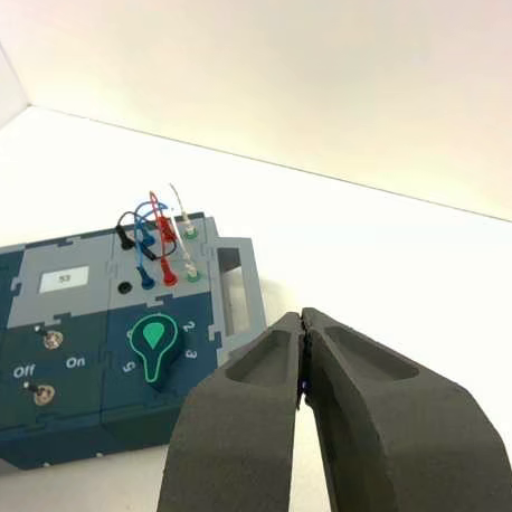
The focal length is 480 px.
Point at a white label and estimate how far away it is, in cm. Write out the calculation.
Pixel: (70, 277)
Edge pixels: (40, 283), (87, 275)
Apparent size = sqrt((87 - 40)^2 + (283 - 275)^2) = 48 px
Real size ≈ 4.9 cm
Distance = focal length * real size / apparent size = 480 * 4.9 / 48 = 49.0 cm
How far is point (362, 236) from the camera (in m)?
0.587
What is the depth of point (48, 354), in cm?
42.7
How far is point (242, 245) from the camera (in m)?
0.486
